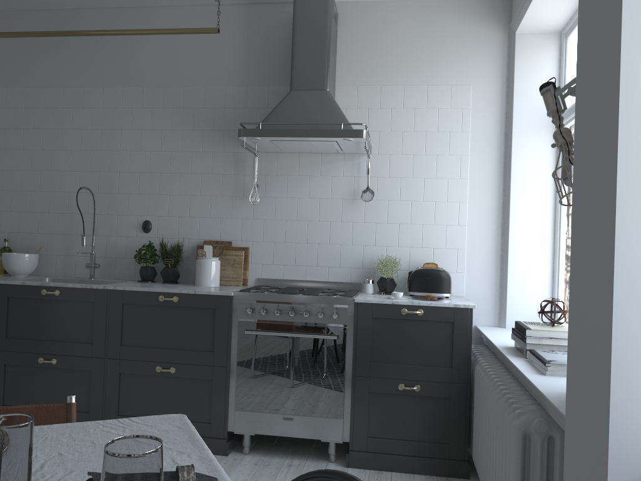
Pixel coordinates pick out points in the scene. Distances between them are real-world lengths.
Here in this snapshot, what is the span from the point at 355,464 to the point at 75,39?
380cm

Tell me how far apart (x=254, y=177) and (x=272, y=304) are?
1.02 metres

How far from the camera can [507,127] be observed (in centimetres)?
388

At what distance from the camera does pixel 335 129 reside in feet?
11.5

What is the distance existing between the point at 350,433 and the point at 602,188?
2.49 metres

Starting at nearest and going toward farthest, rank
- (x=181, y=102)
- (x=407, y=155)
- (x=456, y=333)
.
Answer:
(x=456, y=333)
(x=407, y=155)
(x=181, y=102)

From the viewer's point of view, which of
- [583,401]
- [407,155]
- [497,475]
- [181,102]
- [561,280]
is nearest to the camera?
[583,401]

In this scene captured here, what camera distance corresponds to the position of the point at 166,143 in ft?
14.0

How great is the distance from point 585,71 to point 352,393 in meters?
2.47

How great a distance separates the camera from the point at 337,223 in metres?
4.07

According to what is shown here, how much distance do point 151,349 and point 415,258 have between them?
1.91m

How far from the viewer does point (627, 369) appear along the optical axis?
1334 mm

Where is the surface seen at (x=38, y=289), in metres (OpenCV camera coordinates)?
(-1.90, 0.33, 3.73)

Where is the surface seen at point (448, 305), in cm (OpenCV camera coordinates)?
(77, 39, 333)

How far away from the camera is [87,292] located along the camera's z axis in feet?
12.1

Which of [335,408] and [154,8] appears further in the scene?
[154,8]

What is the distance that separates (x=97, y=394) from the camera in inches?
144

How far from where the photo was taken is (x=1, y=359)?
148 inches

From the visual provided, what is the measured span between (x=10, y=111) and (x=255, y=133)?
2.29 m

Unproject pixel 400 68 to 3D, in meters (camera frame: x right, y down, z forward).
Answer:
(0.58, -1.24, 4.02)

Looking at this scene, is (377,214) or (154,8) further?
(154,8)

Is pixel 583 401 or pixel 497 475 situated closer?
pixel 583 401

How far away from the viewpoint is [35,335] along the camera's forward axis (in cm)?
374
